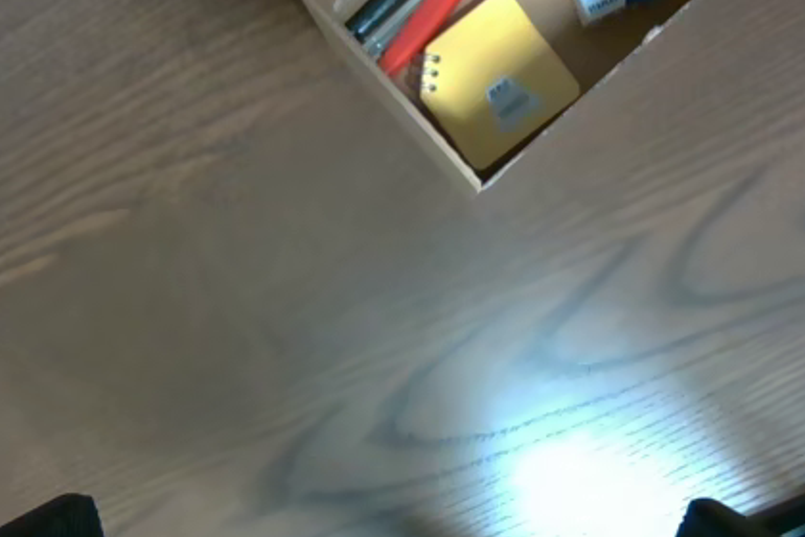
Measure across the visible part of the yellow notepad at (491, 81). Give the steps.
Physical span ≈ 8.1 cm
Edge pixels: (449, 27), (531, 133)
Span in pixels = √((531 - 449)² + (133 - 27)²) = 134 px
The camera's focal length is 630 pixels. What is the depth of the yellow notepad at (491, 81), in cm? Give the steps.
Distance = focal length · physical span / span in pixels = 630 · 8.1 / 134 = 38.1 cm
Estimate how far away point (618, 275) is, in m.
0.396
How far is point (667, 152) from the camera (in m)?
0.384
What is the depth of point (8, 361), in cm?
43.8
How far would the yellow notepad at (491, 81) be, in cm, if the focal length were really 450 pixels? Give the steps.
Distance = focal length · physical span / span in pixels = 450 · 8.1 / 134 = 27.2 cm
